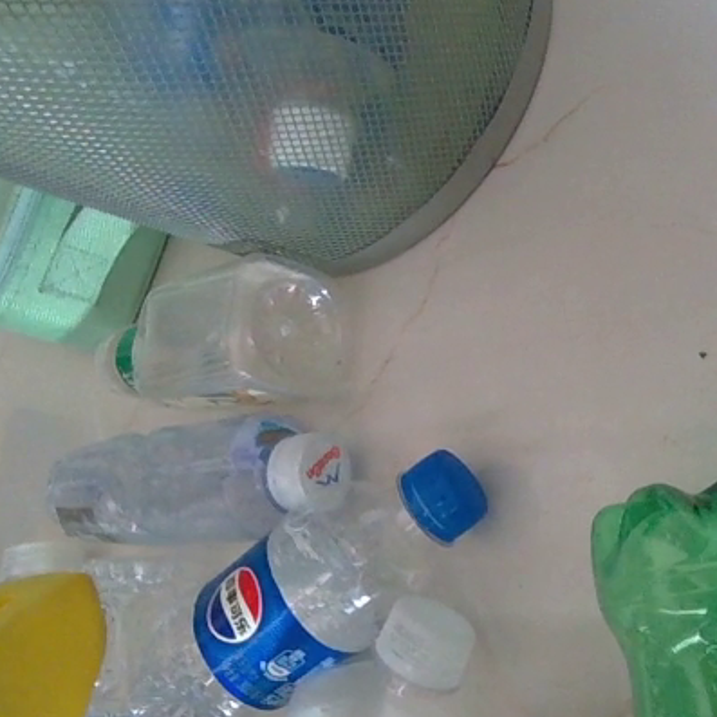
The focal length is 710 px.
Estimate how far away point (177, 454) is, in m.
0.309
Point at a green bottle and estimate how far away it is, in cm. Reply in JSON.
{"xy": [705, 578], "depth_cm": 17.0}
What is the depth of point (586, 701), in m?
0.232
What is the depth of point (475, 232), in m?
0.302
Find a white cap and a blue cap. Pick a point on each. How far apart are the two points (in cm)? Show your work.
White cap: at (423, 645), depth ≈ 22.8 cm
Blue cap: at (443, 497), depth ≈ 24.7 cm
Gap across the image ≈ 4.5 cm
Depth gap = 24.7 - 22.8 = 1.9 cm
Distance = sqrt(gap across the image^2 + depth gap^2) = sqrt(4.5^2 + 1.9^2) = 4.9 cm
